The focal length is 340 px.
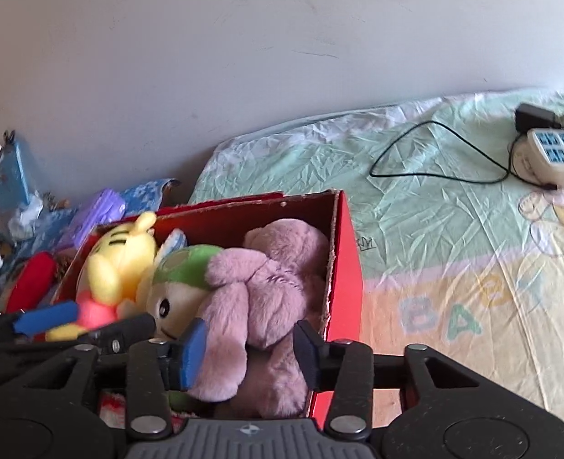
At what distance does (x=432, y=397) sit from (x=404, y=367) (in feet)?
0.07

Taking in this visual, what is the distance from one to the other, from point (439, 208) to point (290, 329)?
0.28 meters

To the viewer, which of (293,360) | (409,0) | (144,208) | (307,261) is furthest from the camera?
(144,208)

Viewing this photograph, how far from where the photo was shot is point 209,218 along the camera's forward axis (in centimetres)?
31.7

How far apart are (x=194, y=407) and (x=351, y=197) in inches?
13.42

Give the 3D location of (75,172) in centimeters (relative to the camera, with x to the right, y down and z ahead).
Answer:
(-55.8, -16.1, 79.8)

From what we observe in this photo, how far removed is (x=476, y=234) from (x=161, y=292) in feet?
1.08

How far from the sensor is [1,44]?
0.51 m

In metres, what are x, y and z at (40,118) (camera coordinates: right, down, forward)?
(-0.607, -0.295, 0.674)

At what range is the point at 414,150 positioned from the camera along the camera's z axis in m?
0.47

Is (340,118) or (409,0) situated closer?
(409,0)

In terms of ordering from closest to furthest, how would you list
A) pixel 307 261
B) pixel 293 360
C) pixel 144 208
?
pixel 293 360, pixel 307 261, pixel 144 208

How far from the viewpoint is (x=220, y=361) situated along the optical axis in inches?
6.57

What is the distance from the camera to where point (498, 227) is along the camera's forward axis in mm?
338

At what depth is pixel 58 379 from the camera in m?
0.07

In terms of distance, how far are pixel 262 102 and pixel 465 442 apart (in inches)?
25.17

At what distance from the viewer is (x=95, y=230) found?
360 mm

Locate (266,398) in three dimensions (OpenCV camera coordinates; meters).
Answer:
(-0.007, 0.089, 0.165)

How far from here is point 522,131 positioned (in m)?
0.42

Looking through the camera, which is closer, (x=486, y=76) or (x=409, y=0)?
(x=409, y=0)

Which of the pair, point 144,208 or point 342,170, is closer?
point 342,170

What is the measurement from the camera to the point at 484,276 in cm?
30.6

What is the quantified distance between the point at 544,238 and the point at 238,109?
1.841 ft
